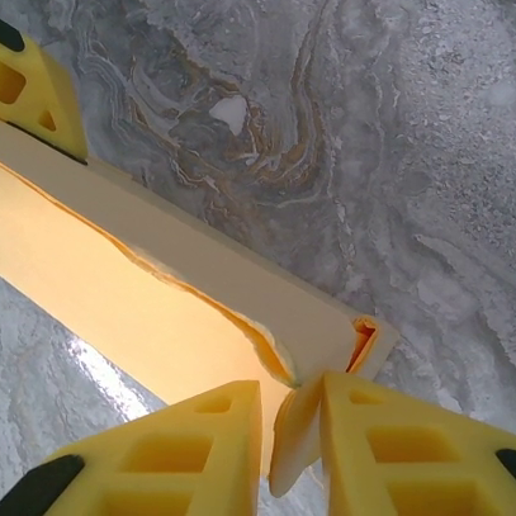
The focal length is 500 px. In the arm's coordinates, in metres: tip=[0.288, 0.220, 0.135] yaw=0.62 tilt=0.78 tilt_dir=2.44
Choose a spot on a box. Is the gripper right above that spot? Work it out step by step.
Box: pixel (128, 274)
Where the gripper would land: (287, 399)
Offset right in the picture ≈ -0.041 m
Offset up in the picture ≈ 0.028 m
Picture right, in the arm's axes = (cos(yaw), sin(yaw)) = (cos(0.62), sin(0.62)) = (0.814, 0.581)
Picture up, in the arm's axes = (-sin(yaw), cos(yaw)) = (-0.581, 0.814)
Move = offset right × picture right + offset up × picture up = -0.041 × (0.814, 0.581) + 0.028 × (-0.581, 0.814) = (-0.050, -0.001) m
Goal = tip + move = (0.288, 0.220) + (-0.050, -0.001) = (0.238, 0.219) m
Length of the move = √((-0.050)² + (-0.001)²) = 0.050 m
Lined up (within 0.02 m)? 0.050 ≥ 0.02, so no
